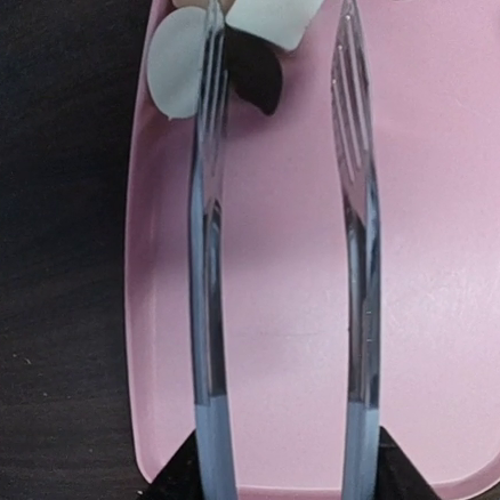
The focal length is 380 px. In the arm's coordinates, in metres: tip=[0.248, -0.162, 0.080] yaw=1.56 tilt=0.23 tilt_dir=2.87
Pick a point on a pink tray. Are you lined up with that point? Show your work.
Pink tray: pixel (497, 148)
Spot straight below the gripper: (279, 335)
Offset right in the image ≈ 0.097 m
Offset up in the image ≈ 0.083 m
Image right, in the arm's axes = (cos(yaw), sin(yaw)) = (cos(1.56), sin(1.56)) = (0.011, 1.000)
Image up, in the arm's axes = (-sin(yaw), cos(yaw)) = (-1.000, 0.011)
Move = offset right × image right + offset up × image up = 0.097 × (0.011, 1.000) + 0.083 × (-1.000, 0.011) = (-0.082, 0.098) m
Goal = tip + move = (0.248, -0.162) + (-0.082, 0.098) = (0.166, -0.064) m
Length of the move = √((-0.082)² + 0.098²) = 0.128 m
Lined up (within 0.02 m)? 0.128 ≥ 0.02, so no
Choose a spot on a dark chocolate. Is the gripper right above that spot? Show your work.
Dark chocolate: pixel (253, 64)
Spot straight below the gripper: (279, 335)
Offset right in the image ≈ -0.009 m
Offset up in the image ≈ 0.108 m
Image right, in the arm's axes = (cos(yaw), sin(yaw)) = (cos(1.56), sin(1.56)) = (0.011, 1.000)
Image up, in the arm's axes = (-sin(yaw), cos(yaw)) = (-1.000, 0.011)
Move = offset right × image right + offset up × image up = -0.009 × (0.011, 1.000) + 0.108 × (-1.000, 0.011) = (-0.108, -0.008) m
Goal = tip + move = (0.248, -0.162) + (-0.108, -0.008) = (0.140, -0.170) m
Length of the move = √((-0.108)² + (-0.008)²) = 0.108 m
Lined up (within 0.02 m)? 0.108 ≥ 0.02, so no
